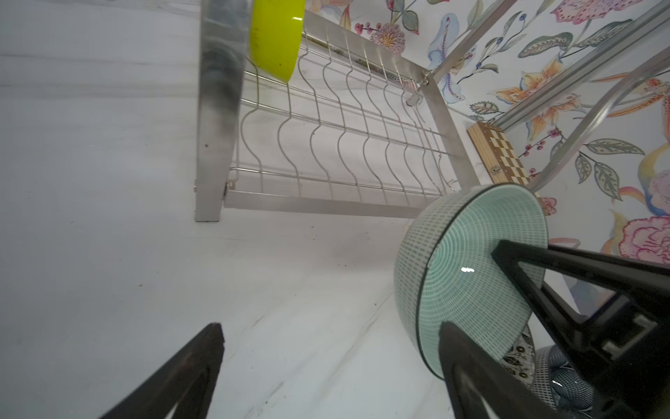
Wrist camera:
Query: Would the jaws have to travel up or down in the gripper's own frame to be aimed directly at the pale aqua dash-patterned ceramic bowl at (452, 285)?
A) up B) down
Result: B
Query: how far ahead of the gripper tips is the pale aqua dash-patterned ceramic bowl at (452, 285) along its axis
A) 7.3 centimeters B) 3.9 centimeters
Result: A
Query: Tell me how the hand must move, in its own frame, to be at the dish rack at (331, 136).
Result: right: 0.4 centimeters, up: 1.6 centimeters, forward: 29.0 centimeters
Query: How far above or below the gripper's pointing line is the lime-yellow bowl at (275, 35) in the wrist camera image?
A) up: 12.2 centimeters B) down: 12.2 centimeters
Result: A
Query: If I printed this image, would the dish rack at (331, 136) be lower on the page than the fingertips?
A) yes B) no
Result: B
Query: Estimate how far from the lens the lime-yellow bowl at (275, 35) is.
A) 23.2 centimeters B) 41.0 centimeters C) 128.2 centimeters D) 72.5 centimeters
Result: A
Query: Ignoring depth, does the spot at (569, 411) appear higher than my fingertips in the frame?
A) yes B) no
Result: B
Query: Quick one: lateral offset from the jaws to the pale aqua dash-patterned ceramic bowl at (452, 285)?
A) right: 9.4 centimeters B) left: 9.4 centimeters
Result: A
